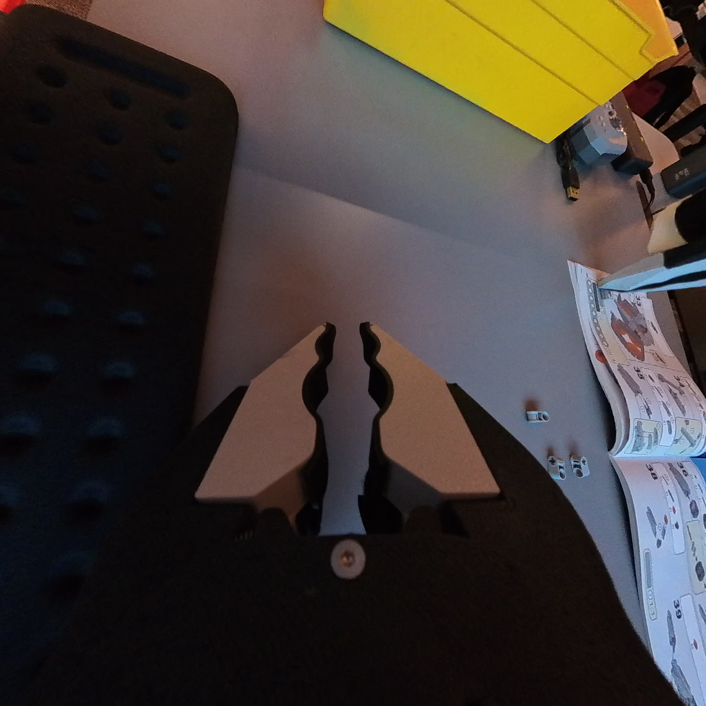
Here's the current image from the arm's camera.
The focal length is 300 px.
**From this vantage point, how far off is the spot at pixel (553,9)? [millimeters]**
220

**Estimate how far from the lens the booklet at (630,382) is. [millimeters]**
255

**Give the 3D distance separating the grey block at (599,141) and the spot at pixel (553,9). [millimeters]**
161

